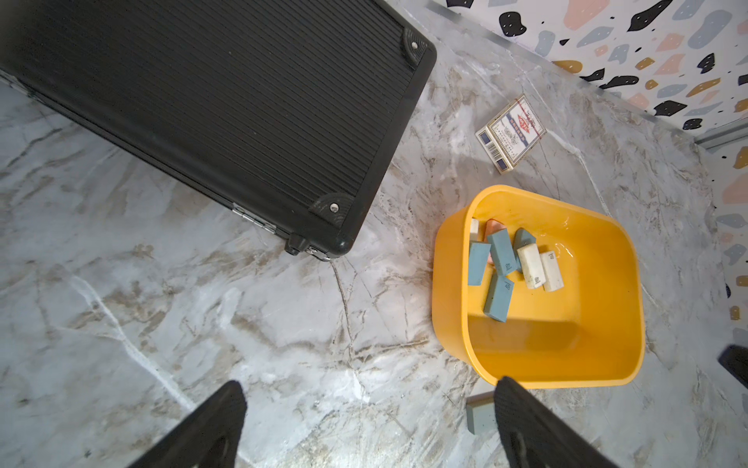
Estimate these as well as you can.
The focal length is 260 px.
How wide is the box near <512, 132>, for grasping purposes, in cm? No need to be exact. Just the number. 6
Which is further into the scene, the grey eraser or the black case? grey eraser
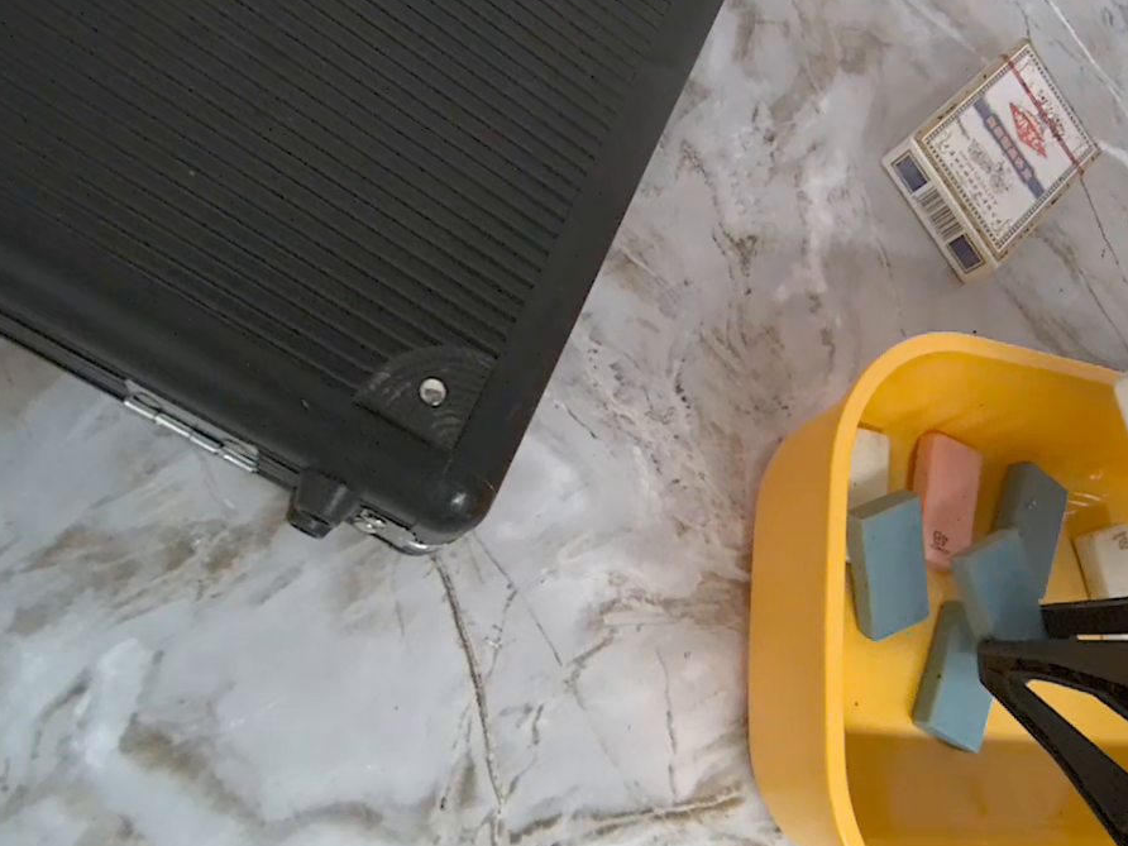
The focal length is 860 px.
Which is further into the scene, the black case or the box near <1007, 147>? box
